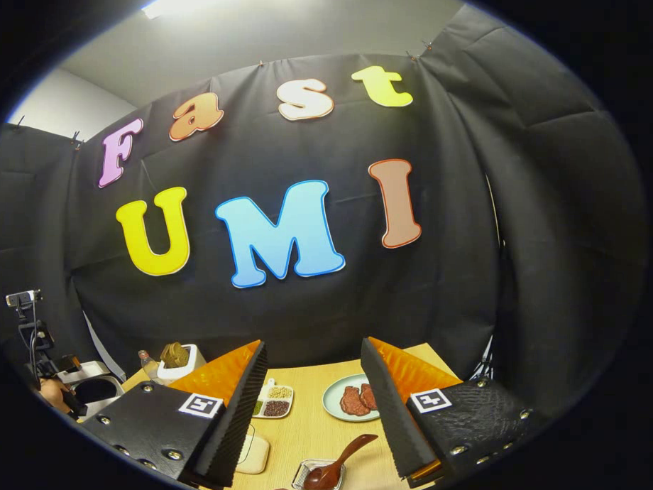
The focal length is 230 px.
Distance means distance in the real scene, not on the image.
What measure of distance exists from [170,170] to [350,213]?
2.050 ft

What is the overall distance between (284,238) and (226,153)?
1.235 feet

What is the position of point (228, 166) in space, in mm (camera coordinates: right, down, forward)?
(-306, -283, 633)

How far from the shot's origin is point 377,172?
0.67 m

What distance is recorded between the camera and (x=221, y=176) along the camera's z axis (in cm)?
63.1

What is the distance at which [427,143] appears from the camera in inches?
27.11

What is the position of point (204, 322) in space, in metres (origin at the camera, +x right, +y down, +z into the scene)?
(-0.399, 0.292, 0.633)

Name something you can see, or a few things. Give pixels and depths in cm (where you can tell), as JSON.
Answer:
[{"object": "chopstick holder", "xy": [177, 360], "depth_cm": 45.6}, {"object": "small clear tray", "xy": [309, 476]}, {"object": "rice cooker", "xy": [92, 385]}, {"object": "plate", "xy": [337, 413], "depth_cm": 40.3}, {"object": "brown spoon", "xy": [343, 459]}, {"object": "wooden table", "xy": [309, 434]}]

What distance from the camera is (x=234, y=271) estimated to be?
2.103ft

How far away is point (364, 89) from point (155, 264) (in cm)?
105.2

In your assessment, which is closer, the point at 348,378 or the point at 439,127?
the point at 348,378

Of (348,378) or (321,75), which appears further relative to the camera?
(321,75)

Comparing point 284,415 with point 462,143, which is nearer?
point 284,415

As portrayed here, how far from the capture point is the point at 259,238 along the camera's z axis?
0.64 meters

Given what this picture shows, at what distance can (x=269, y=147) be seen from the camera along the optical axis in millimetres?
647

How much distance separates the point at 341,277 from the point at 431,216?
0.37 m

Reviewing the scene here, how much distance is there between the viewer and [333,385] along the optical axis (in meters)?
0.51

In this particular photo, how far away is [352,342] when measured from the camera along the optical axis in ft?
2.23
